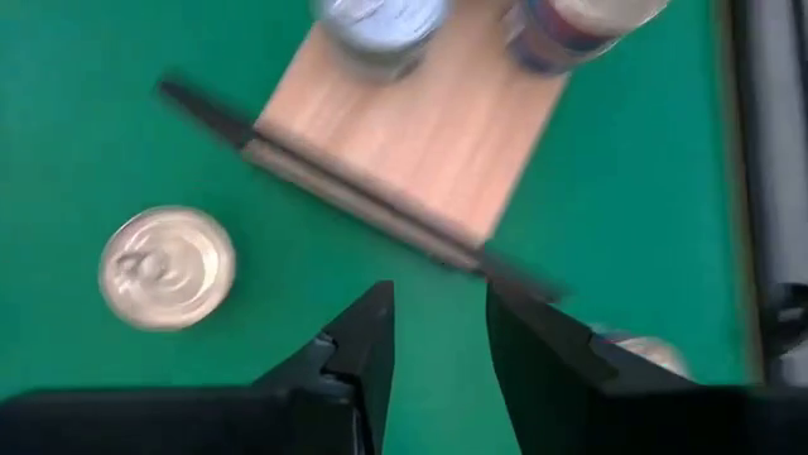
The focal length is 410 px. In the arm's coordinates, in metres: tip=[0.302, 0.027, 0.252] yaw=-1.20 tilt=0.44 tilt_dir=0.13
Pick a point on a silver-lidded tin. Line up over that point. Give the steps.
Silver-lidded tin: pixel (167, 273)
Where the gripper would land: (382, 268)
Offset right in the image ≈ -0.158 m
Offset up in the image ≈ -0.002 m
Image right, in the arm's axes = (cos(yaw), sin(yaw)) = (cos(-1.20), sin(-1.20)) = (0.362, -0.932)
Image up, in the arm's axes = (-sin(yaw), cos(yaw)) = (0.932, 0.362)
Move = offset right × image right + offset up × image up = -0.158 × (0.362, -0.932) + (-0.002) × (0.932, 0.362) = (-0.059, 0.147) m
Target = tip + move = (0.302, 0.027) + (-0.059, 0.147) = (0.243, 0.174) m
Distance to move = √((-0.059)² + 0.147²) = 0.158 m
Lined up already (within 0.02 m)? 0.158 ≥ 0.02, so no
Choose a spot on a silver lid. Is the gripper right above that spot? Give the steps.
Silver lid: pixel (607, 18)
Where the gripper would land: (382, 268)
Offset right in the image ≈ 0.134 m
Offset up in the image ≈ 0.162 m
Image right, in the arm's axes = (cos(yaw), sin(yaw)) = (cos(-1.20), sin(-1.20)) = (0.362, -0.932)
Image up, in the arm's axes = (-sin(yaw), cos(yaw)) = (0.932, 0.362)
Move = offset right × image right + offset up × image up = 0.134 × (0.362, -0.932) + 0.162 × (0.932, 0.362) = (0.199, -0.066) m
Target = tip + move = (0.302, 0.027) + (0.199, -0.066) = (0.501, -0.039) m
Distance to move = √(0.199² + (-0.066)²) = 0.210 m
Lined up (within 0.02 m)? 0.210 ≥ 0.02, so no
